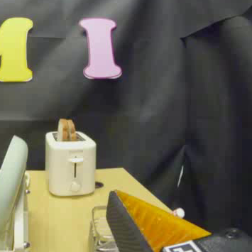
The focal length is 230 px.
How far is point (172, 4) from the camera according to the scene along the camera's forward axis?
106.0 centimetres

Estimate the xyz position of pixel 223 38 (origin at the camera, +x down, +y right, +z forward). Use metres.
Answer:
(-0.375, 0.422, 0.798)

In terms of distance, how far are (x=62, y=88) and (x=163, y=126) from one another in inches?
19.61

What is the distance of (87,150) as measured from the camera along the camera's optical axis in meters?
0.56

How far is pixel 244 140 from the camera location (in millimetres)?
733

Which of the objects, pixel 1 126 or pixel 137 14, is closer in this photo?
pixel 1 126

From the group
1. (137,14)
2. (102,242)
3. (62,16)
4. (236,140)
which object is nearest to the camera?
(102,242)

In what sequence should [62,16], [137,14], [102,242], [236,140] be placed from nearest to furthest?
[102,242] → [236,140] → [62,16] → [137,14]

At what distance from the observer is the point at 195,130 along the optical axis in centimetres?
102.2

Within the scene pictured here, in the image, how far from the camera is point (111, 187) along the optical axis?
0.65 metres

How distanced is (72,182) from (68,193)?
3.7 centimetres

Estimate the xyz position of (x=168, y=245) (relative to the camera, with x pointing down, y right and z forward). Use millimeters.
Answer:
(61, 24, 89)

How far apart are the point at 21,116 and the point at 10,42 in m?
0.36

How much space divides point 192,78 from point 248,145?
1.591 feet

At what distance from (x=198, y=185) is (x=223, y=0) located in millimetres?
874

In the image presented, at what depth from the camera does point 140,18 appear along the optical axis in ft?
3.29

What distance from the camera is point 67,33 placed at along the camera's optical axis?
0.89 m

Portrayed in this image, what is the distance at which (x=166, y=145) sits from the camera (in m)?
1.07

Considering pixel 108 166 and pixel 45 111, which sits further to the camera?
pixel 108 166

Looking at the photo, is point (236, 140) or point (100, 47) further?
point (100, 47)

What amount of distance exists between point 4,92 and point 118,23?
627 mm

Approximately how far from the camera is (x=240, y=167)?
737 millimetres

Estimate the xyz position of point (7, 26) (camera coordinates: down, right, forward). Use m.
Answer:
(-0.480, -0.471, 0.774)
